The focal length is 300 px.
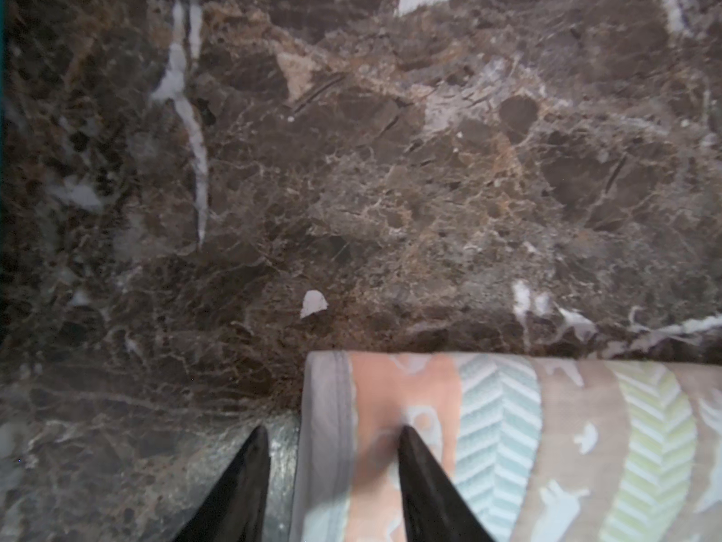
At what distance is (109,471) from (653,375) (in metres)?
0.197

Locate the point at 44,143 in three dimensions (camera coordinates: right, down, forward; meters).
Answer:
(-0.098, -0.037, 0.085)

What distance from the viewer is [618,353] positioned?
14.4 centimetres

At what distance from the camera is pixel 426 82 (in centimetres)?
11.3

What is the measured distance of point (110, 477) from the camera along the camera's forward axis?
0.097 m

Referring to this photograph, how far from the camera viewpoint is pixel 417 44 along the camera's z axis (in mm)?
111

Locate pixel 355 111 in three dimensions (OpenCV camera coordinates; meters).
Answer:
(-0.003, -0.053, 0.107)

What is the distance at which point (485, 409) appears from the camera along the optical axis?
0.097m

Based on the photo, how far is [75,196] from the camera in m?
0.088

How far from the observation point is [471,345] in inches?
4.97

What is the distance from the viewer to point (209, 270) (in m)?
0.100

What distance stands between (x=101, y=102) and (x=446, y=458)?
0.148 metres

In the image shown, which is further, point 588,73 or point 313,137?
point 588,73

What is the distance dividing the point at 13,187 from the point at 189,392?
0.082 m

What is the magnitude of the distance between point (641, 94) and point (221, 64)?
16.3 centimetres

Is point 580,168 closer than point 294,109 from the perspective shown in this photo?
No
